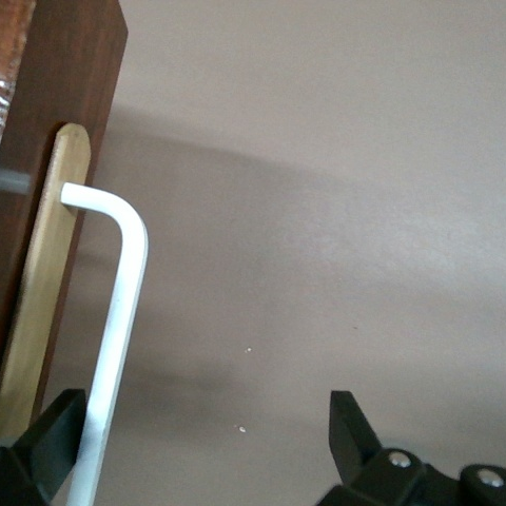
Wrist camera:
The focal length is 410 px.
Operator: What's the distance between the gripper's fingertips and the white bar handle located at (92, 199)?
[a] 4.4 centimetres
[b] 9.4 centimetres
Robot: b
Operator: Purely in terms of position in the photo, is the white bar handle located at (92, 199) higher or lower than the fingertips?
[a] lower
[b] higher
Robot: b
